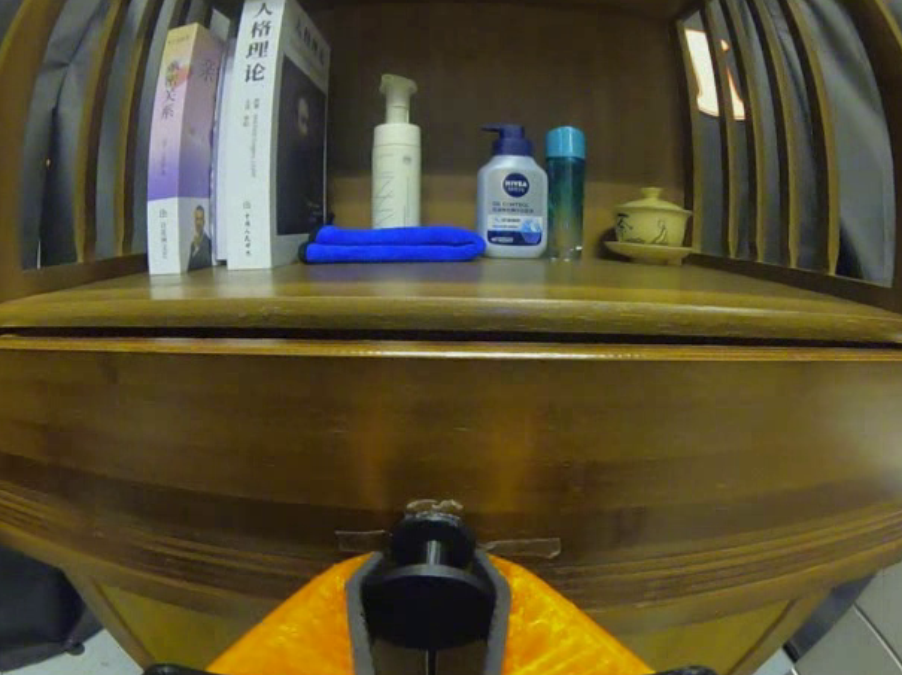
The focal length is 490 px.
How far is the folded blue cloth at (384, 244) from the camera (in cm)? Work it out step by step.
True size ≈ 13.2 cm
Endpoints: (306, 245), (485, 243)
Apparent size = sqrt((485 - 306)^2 + (245 - 243)^2) = 179 px
Distance = focal length * true size / apparent size = 490 * 13.2 / 179 = 36.1 cm
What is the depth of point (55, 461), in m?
0.153
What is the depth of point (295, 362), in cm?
13.7
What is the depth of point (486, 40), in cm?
42.2
